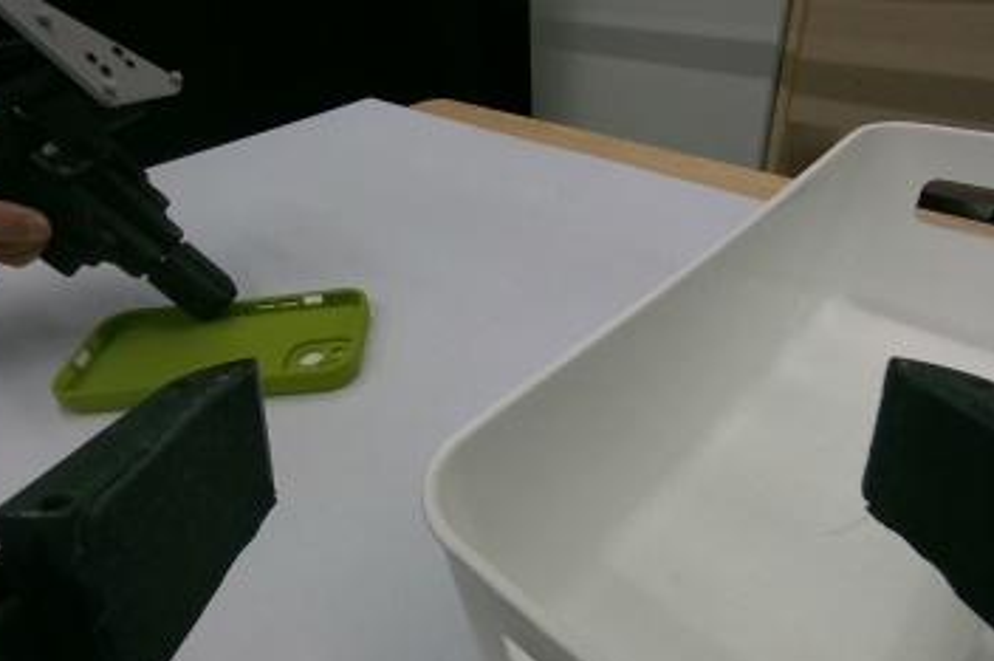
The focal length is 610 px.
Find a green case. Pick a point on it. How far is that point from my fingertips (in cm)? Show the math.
Where the fingertips would meet: pixel (557, 385), depth ~ 11.2 cm
Green case: pixel (292, 331), depth ~ 33.7 cm
Ahead = object depth - fingertip depth = 33.7 - 11.2 = 22.5 cm
Right of the fingertips ~ -12.8 cm
Down from the fingertips ~ -1.3 cm
Straight-line distance = sqrt(ahead**2 + right**2 + down**2) = sqrt(22.5**2 + (-12.8)**2 + (-1.3)**2) = 25.9 cm
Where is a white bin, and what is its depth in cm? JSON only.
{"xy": [667, 543], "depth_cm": 21.5}
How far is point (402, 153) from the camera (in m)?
0.563
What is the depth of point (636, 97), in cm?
163.5
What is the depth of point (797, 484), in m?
0.231
